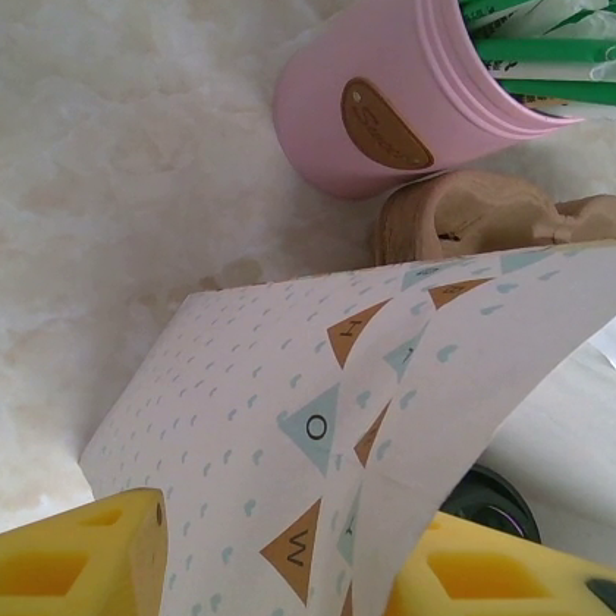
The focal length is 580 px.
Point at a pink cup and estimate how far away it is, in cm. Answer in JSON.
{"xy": [389, 101], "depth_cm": 26.5}
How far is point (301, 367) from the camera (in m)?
0.146
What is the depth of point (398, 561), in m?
0.068
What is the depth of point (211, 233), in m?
0.337
